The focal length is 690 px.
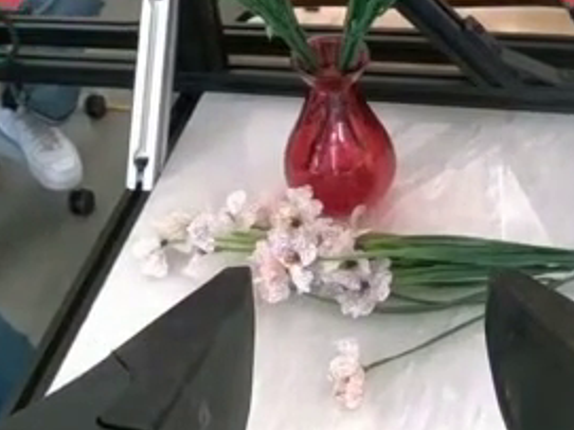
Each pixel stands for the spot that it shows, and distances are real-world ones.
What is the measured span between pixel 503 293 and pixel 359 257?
257mm

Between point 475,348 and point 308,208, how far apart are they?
114 mm

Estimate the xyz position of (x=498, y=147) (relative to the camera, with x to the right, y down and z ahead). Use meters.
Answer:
(0.141, -0.045, 0.448)

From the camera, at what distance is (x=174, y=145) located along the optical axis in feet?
1.603

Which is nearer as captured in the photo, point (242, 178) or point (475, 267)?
point (475, 267)

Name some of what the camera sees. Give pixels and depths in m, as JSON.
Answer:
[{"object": "white blossom spray", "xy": [299, 248], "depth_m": 0.348}]

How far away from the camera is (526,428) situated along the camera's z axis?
89mm

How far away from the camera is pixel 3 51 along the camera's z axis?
0.575m

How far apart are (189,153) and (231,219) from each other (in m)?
0.102

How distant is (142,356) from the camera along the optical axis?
74mm

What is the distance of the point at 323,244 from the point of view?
0.358 metres

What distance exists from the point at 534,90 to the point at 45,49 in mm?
393

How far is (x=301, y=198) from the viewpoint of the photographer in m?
0.380

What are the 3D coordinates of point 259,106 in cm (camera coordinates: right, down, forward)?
(-2.0, -8.1, 50.8)

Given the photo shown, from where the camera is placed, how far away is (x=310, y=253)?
341 mm

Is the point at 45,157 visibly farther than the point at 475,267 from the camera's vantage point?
Yes

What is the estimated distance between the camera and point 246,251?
0.385 meters

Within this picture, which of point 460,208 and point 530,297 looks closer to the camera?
point 530,297
